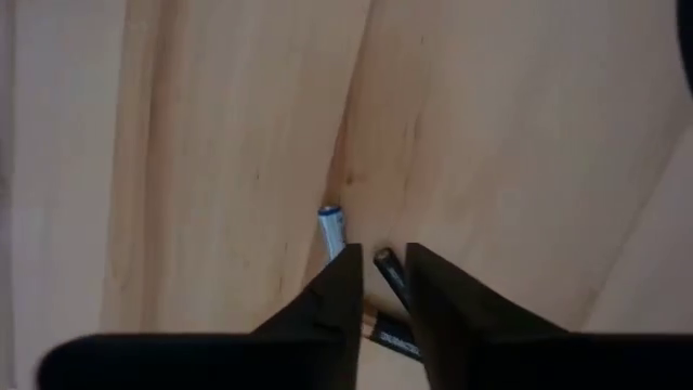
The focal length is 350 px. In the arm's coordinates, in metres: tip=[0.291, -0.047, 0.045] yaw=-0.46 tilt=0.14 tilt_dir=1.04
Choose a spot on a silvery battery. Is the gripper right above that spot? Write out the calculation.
Silvery battery: pixel (330, 216)
Spot straight below the gripper: (371, 219)
Offset right in the image ≈ -0.017 m
Offset up in the image ≈ 0.003 m
Image right, in the arm's axes = (cos(yaw), sin(yaw)) = (cos(-0.46), sin(-0.46)) = (0.896, -0.444)
Image up, in the arm's axes = (-sin(yaw), cos(yaw)) = (0.444, 0.896)
Move = offset right · image right + offset up · image up = -0.017 · (0.896, -0.444) + 0.003 · (0.444, 0.896) = (-0.014, 0.010) m
Goal = tip + move = (0.291, -0.047) + (-0.014, 0.010) = (0.277, -0.037) m
Length of the move = √((-0.014)² + 0.010²) = 0.017 m
Lined up (within 0.02 m)? 0.017 < 0.02, so yes
